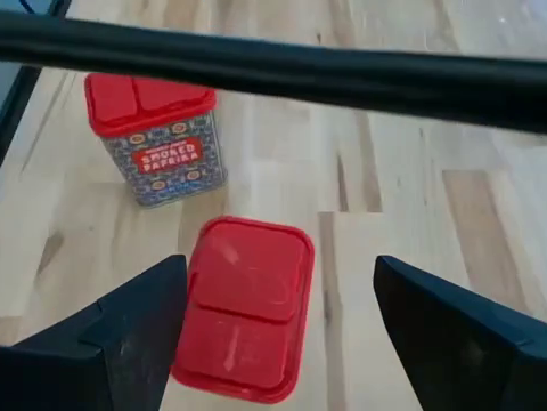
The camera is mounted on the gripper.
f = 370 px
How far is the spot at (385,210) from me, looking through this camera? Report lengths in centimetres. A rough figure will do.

25 cm

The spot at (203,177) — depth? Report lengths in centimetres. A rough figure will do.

24 cm

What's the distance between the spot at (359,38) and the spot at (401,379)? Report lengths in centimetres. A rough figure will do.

27 cm

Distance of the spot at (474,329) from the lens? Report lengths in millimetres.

68 mm

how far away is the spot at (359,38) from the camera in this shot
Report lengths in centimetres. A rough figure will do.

33 cm

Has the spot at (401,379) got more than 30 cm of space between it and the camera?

no

